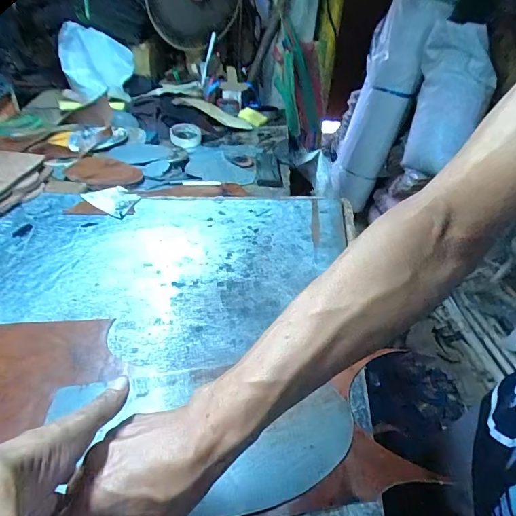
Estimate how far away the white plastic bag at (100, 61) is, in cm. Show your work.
Edges: (89, 27), (89, 102)
Actual span ≈ 23.8 cm
Span in pixels = 102 - 27 = 75 px
Focal length ≈ 380 px
Distance from the camera = focal length · actual span / span in pixels = 380 · 23.8 / 75 = 120.6 cm
